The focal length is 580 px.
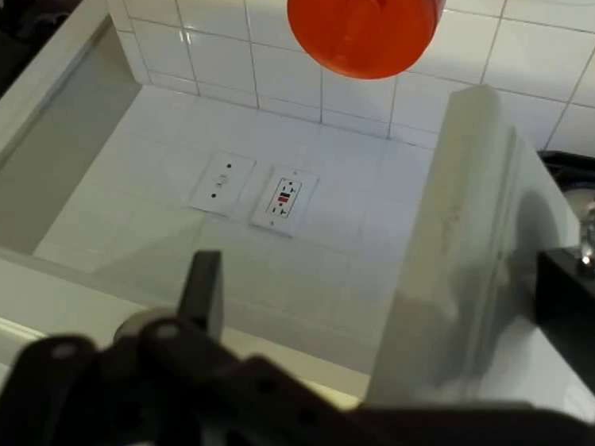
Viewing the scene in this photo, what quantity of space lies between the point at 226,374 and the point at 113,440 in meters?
0.036

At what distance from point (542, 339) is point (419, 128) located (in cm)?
77.3

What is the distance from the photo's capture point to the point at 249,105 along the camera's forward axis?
100.7 centimetres

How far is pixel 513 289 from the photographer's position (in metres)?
0.158

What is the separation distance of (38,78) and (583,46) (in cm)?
85.2

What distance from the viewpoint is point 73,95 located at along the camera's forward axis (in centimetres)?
102.1

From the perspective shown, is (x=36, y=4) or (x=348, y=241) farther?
(x=36, y=4)

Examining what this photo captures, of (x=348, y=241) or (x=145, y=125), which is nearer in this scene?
(x=348, y=241)

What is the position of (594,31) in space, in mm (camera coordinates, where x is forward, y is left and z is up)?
(678, -340, 221)

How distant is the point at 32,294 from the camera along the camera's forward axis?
462 mm

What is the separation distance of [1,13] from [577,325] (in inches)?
92.28

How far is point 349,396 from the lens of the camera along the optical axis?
45.7 cm

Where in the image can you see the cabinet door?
(467, 276)

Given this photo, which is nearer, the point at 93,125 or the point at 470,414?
the point at 470,414

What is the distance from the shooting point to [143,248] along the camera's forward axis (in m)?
0.867

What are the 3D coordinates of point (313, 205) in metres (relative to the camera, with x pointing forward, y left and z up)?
(0.898, -0.024, 0.028)

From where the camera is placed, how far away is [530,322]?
166 mm

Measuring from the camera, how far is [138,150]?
0.975m
